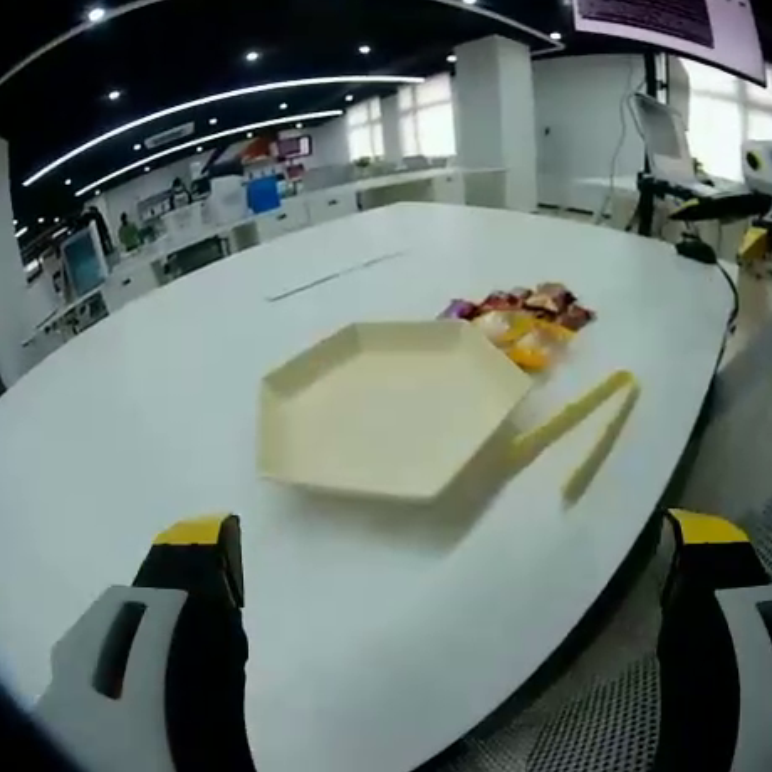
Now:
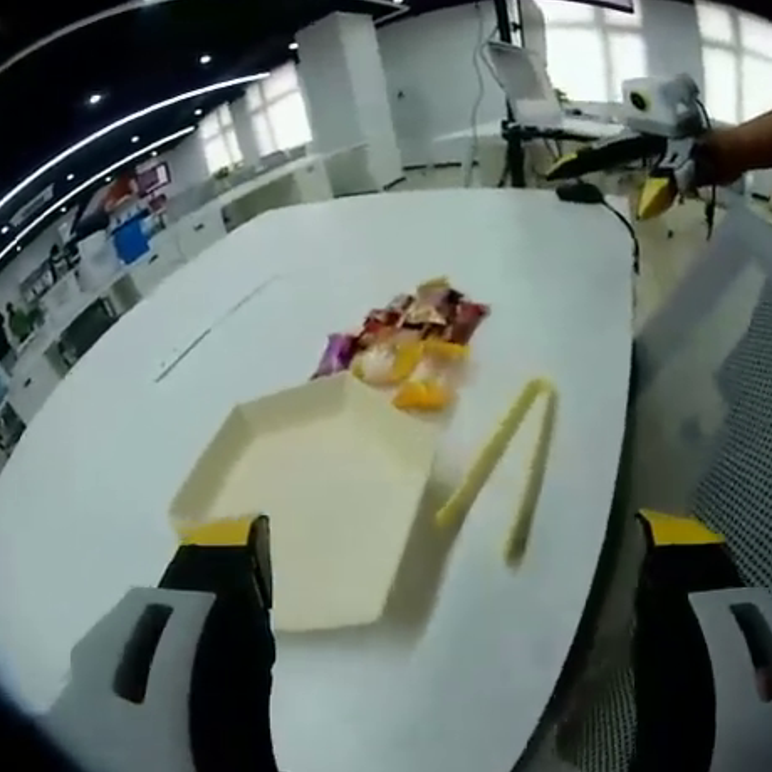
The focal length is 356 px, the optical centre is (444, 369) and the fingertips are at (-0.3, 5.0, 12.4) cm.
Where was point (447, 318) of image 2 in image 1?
[559, 309]
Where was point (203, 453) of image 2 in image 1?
[312, 348]
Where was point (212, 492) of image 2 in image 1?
[307, 381]
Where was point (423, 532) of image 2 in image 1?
[495, 451]
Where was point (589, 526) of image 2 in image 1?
[641, 497]
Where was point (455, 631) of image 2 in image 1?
[496, 545]
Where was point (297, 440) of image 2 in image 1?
[403, 363]
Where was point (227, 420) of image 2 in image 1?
[340, 331]
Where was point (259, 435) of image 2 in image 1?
[366, 351]
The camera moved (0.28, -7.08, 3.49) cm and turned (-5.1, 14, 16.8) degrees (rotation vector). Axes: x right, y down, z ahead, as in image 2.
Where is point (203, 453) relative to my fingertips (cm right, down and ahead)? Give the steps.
Match in image 1: (312, 348)
Lens distortion: too large to triangulate
Estimated depth ≈ 24.9 cm
Right of the camera ≈ -20.8 cm
Down from the camera ≈ 7.3 cm
From the fingertips = (right, down, depth) - fingertips = (-20.8, 7.3, 24.9) - (-0.3, 5.0, 12.4) = (-20.5, 2.3, 12.5) cm
Is that point where the fingertips would close? no
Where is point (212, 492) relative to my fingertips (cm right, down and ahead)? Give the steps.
Match in image 1: (307, 381)
Lens distortion: too large to triangulate
Estimated depth ≈ 24.2 cm
Right of the camera ≈ -19.8 cm
Down from the camera ≈ 10.5 cm
From the fingertips = (right, down, depth) - fingertips = (-19.8, 10.5, 24.2) - (-0.3, 5.0, 12.4) = (-19.5, 5.5, 11.8) cm
Is that point where the fingertips would close? no
